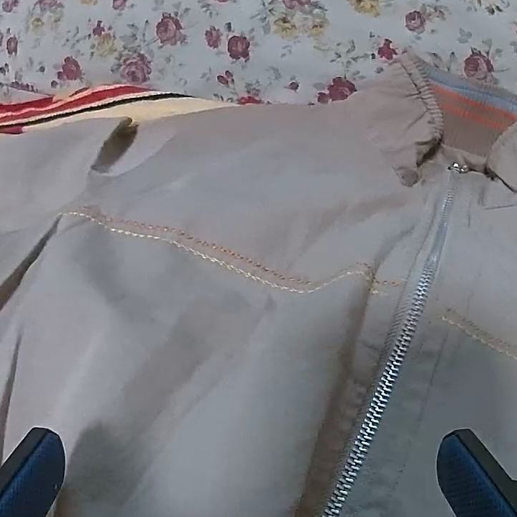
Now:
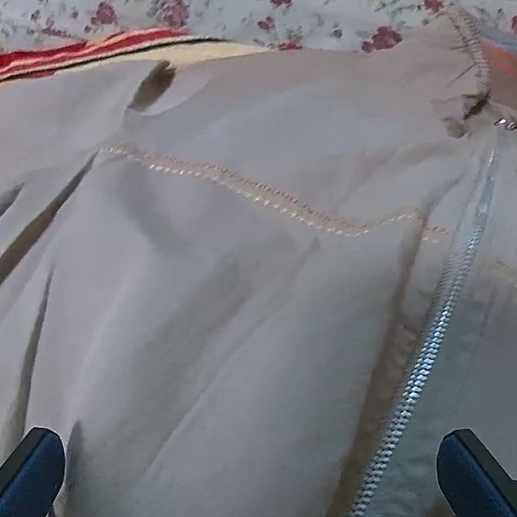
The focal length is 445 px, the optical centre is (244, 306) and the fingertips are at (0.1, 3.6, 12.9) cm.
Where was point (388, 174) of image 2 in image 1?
[340, 229]
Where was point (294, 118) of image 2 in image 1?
[250, 176]
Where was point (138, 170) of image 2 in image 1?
[100, 234]
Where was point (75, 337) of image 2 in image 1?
[44, 398]
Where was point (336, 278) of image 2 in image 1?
[288, 335]
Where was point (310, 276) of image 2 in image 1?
[265, 334]
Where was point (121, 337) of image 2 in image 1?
[87, 398]
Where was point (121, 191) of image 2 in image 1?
[84, 256]
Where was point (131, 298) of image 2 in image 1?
[95, 361]
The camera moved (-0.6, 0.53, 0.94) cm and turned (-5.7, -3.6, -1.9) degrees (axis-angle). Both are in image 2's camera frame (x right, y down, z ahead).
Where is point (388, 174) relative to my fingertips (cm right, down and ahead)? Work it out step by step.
Same point in image 1: (340, 229)
Lens distortion: too large to triangulate
Estimated depth ≈ 19.9 cm
Right of the camera ≈ 7.0 cm
Down from the camera ≈ -6.4 cm
From the fingertips = (right, down, depth) - fingertips = (7.0, -6.4, 19.9) - (0.1, 3.6, 12.9) = (6.9, -10.0, 7.0) cm
Between the fingers? no
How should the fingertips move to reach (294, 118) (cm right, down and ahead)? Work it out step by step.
Same point in image 1: (250, 176)
Lens distortion: too large to triangulate
Estimated depth ≈ 22.3 cm
Right of the camera ≈ 2.7 cm
Down from the camera ≈ -10.1 cm
From the fingertips = (right, down, depth) - fingertips = (2.7, -10.1, 22.3) - (0.1, 3.6, 12.9) = (2.6, -13.7, 9.4) cm
Between the fingers? no
